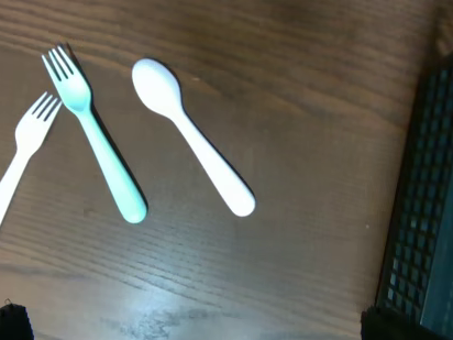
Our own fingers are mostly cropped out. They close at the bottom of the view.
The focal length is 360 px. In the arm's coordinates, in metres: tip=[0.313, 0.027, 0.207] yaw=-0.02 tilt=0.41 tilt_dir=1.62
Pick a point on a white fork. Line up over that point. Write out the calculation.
White fork: pixel (36, 121)
Spot straight below the gripper: (198, 225)
Gap right in the image ≈ -0.141 m
Gap up in the image ≈ 0.089 m
Image right, in the arm's axes = (cos(yaw), sin(yaw)) = (cos(-0.02), sin(-0.02)) = (1.000, -0.020)
Image up, in the arm's axes = (-sin(yaw), cos(yaw)) = (0.020, 1.000)
Move = gap right * image right + gap up * image up = -0.141 * (1.000, -0.020) + 0.089 * (0.020, 1.000) = (-0.139, 0.092) m
Goal = tip + move = (0.313, 0.027) + (-0.139, 0.092) = (0.174, 0.119) m
Distance to move = sqrt((-0.139)^2 + 0.092^2) = 0.167 m
Lined up before moving (within 0.02 m)? 0.167 >= 0.02, so no
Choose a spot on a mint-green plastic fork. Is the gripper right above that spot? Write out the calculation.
Mint-green plastic fork: pixel (65, 75)
Spot straight below the gripper: (198, 225)
Gap right in the image ≈ -0.115 m
Gap up in the image ≈ 0.128 m
Image right, in the arm's axes = (cos(yaw), sin(yaw)) = (cos(-0.02), sin(-0.02)) = (1.000, -0.020)
Image up, in the arm's axes = (-sin(yaw), cos(yaw)) = (0.020, 1.000)
Move = gap right * image right + gap up * image up = -0.115 * (1.000, -0.020) + 0.128 * (0.020, 1.000) = (-0.112, 0.130) m
Goal = tip + move = (0.313, 0.027) + (-0.112, 0.130) = (0.201, 0.157) m
Distance to move = sqrt((-0.112)^2 + 0.130^2) = 0.172 m
Lined up (within 0.02 m)? 0.172 >= 0.02, so no
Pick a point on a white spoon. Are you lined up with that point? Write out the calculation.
White spoon: pixel (156, 83)
Spot straight below the gripper: (198, 225)
Gap right in the image ≈ -0.035 m
Gap up in the image ≈ 0.121 m
Image right, in the arm's axes = (cos(yaw), sin(yaw)) = (cos(-0.02), sin(-0.02)) = (1.000, -0.020)
Image up, in the arm's axes = (-sin(yaw), cos(yaw)) = (0.020, 1.000)
Move = gap right * image right + gap up * image up = -0.035 * (1.000, -0.020) + 0.121 * (0.020, 1.000) = (-0.033, 0.122) m
Goal = tip + move = (0.313, 0.027) + (-0.033, 0.122) = (0.280, 0.149) m
Distance to move = sqrt((-0.033)^2 + 0.122^2) = 0.126 m
Lined up (within 0.02 m)? 0.126 >= 0.02, so no
